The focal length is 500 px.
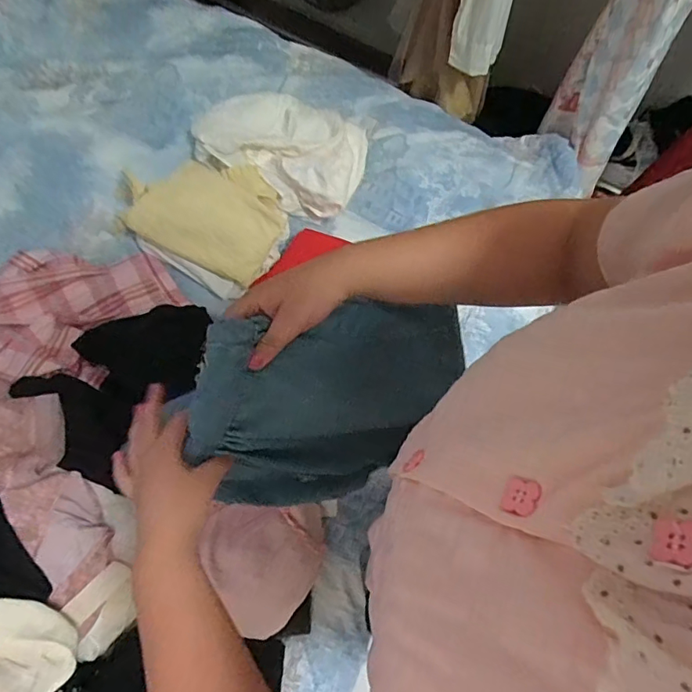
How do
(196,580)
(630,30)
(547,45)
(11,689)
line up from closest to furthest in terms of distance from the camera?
(196,580)
(11,689)
(630,30)
(547,45)

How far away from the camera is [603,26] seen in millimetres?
857

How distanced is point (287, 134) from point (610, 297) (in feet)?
2.602

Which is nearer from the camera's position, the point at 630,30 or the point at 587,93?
the point at 630,30

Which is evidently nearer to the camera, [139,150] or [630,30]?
[630,30]

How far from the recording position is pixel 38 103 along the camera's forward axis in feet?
3.195

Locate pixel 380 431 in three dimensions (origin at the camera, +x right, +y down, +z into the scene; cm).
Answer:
(3.3, 8.0, 47.2)

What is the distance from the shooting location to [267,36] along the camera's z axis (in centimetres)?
106.7

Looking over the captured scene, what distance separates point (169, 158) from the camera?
100.6 cm

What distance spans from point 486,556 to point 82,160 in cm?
105.5

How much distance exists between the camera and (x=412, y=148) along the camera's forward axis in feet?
3.297

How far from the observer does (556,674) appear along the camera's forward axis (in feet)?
0.532

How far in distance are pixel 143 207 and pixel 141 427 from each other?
55.0 centimetres

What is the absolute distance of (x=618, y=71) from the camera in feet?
2.745

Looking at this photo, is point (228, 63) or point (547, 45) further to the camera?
point (547, 45)

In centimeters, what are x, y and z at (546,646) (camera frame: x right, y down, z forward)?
(6.7, 10.1, 16.9)

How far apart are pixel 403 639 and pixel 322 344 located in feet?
0.829

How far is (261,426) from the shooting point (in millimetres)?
405

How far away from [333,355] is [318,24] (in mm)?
1423

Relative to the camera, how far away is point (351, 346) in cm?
45.5

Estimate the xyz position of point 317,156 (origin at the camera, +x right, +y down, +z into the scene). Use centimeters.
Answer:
(-5.1, -33.6, 89.7)

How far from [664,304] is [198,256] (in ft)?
2.539

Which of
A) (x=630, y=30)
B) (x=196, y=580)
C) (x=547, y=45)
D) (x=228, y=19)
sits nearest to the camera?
(x=196, y=580)
